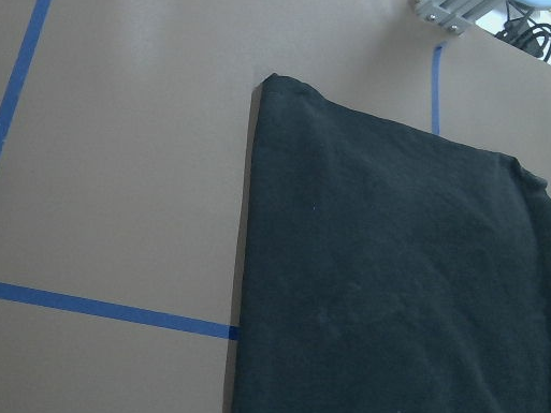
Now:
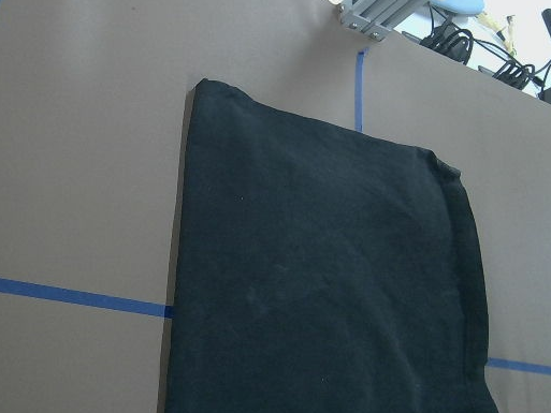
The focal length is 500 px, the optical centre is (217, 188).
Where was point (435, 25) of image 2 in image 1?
[510, 18]
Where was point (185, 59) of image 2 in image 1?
[251, 52]
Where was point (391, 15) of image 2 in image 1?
[474, 7]
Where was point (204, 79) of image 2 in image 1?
[273, 75]
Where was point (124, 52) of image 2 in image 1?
[186, 43]
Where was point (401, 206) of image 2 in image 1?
[482, 219]
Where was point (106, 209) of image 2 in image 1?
[167, 217]
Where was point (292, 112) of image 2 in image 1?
[365, 111]
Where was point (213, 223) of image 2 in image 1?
[282, 235]
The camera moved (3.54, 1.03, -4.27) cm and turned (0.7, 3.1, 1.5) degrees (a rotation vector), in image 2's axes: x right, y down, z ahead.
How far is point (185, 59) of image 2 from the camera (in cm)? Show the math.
In image 1: (251, 52)
Lens distortion: small
Corrected for the turn = (251, 52) rotated by (-0.7, -3.1, -1.5) degrees = (220, 58)
Parallax in x = 220 − 185 = 35 px
Pixels from centre = 220 − 217 = 3 px
Depth = (focal length × move right − pixels from centre × move ahead) ÷ parallax = (500 × 3.54 − 3 × (-4.27)) ÷ 35 = (1770 − (-12.81)) ÷ 35 = 1782.81 ÷ 35 = 50.9 cm
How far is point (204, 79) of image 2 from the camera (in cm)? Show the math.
In image 1: (273, 75)
Lens distortion: small
Corrected for the turn = (273, 75) rotated by (-0.7, -3.1, -1.5) degrees = (243, 81)
Parallax in x = 243 − 204 = 39 px
Pixels from centre = 243 − 217 = 26 px
Depth = (focal length × move right − pixels from centre × move ahead) ÷ parallax = (500 × 3.54 − 26 × (-4.27)) ÷ 39 = (1770 − (-111.02)) ÷ 39 = 1881.02 ÷ 39 = 48.2 cm
